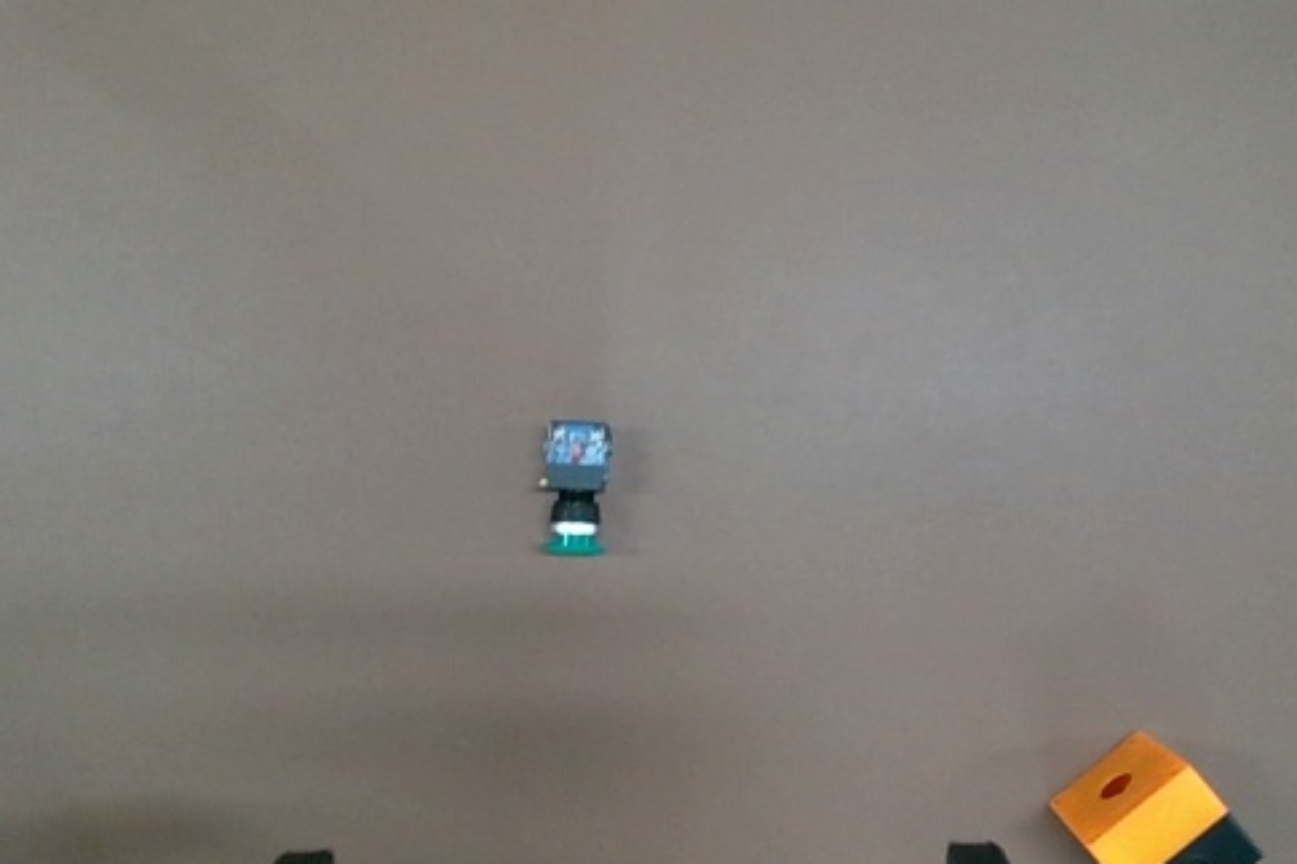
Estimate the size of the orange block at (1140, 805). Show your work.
Real size ≈ 6.9 cm
Edges: (1090, 847), (1189, 765)
Size in the image = sqrt((1189 - 1090)^2 + (847 - 765)^2) = 129 px
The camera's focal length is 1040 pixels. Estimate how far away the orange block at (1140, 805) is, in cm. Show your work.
Depth = focal length * real size / size in the image = 1040 * 6.9 / 129 = 55.6 cm
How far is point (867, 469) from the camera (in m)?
0.626
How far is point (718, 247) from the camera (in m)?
0.623
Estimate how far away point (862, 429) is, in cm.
62.5
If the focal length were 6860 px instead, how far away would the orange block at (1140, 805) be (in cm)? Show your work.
Depth = focal length * real size / size in the image = 6860 * 6.9 / 129 = 366.9 cm
